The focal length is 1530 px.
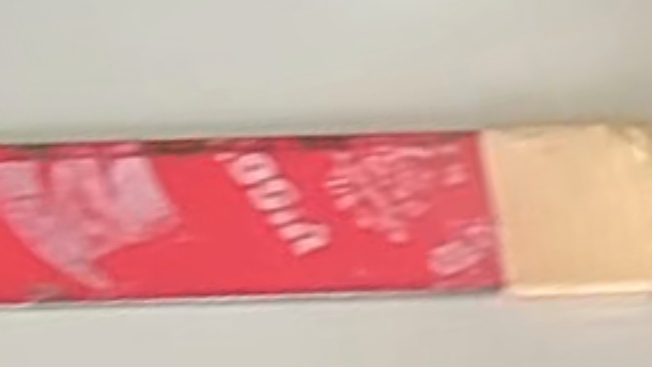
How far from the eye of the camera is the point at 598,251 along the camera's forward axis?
0.31 m

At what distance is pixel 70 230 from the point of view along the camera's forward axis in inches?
11.84

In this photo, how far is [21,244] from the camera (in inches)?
11.71

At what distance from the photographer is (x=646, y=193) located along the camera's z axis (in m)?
0.31

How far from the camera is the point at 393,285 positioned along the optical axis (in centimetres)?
30.3

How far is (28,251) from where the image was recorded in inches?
11.68

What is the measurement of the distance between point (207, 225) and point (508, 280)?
6.1 centimetres

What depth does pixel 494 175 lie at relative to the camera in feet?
1.04

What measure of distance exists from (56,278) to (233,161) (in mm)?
44

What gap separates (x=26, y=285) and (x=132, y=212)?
26 mm

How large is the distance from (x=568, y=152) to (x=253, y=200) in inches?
2.61

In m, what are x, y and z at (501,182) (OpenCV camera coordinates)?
(0.036, 0.000, 0.316)

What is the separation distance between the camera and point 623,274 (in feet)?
1.00

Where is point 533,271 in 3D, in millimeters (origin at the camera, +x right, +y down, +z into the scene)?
(42, 18, 306)

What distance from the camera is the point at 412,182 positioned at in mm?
314

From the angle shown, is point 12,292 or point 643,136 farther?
point 643,136

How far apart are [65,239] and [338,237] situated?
0.178 ft

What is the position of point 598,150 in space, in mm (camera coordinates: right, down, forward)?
(56, -7, 319)
